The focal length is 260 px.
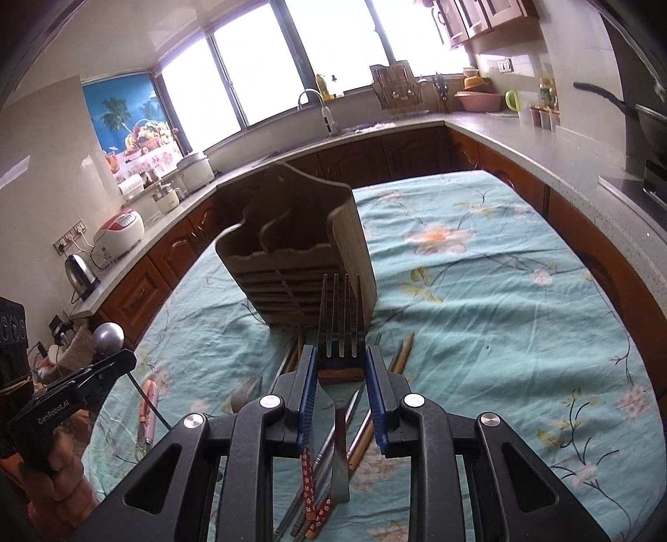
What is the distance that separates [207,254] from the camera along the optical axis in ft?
2.032

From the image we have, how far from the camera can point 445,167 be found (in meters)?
1.197

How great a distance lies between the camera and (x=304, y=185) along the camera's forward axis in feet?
0.809

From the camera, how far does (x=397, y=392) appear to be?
8.2cm

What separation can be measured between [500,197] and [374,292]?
0.332m

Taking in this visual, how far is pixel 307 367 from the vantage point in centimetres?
9.7

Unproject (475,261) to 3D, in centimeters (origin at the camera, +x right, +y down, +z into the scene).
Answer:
(17.9, -3.2, 30.2)

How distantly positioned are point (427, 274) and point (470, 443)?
0.275 m

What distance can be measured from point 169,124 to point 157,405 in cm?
256.1

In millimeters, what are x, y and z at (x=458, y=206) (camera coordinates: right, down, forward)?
(221, -146, 421)

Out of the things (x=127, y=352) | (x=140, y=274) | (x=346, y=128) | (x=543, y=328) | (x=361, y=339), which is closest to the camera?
(x=361, y=339)

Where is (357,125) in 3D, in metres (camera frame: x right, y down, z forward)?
(0.132, -1.106, 1.527)

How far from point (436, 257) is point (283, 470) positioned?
31.2 centimetres

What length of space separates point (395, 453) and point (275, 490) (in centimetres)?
18.0

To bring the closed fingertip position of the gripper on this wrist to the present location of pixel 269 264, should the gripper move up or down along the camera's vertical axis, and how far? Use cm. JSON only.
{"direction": "up", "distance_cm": 5.8}

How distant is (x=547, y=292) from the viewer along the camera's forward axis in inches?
8.88

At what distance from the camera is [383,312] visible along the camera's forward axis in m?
0.291

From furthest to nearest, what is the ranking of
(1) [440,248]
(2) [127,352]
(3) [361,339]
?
(1) [440,248] → (2) [127,352] → (3) [361,339]

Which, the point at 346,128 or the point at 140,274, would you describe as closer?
the point at 140,274

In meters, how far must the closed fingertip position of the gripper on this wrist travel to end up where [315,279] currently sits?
0.126

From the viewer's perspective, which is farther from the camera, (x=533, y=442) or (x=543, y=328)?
(x=543, y=328)

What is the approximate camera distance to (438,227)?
1.268ft

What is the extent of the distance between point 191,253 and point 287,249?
4.129 ft

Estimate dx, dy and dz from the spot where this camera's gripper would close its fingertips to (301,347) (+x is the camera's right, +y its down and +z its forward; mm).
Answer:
(-43, 33, 151)

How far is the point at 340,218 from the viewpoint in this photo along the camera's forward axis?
8.44 inches

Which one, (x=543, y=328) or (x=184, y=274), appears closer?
(x=543, y=328)

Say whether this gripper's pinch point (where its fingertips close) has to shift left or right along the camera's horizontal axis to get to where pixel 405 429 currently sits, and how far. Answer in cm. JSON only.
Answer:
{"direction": "right", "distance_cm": 1.9}
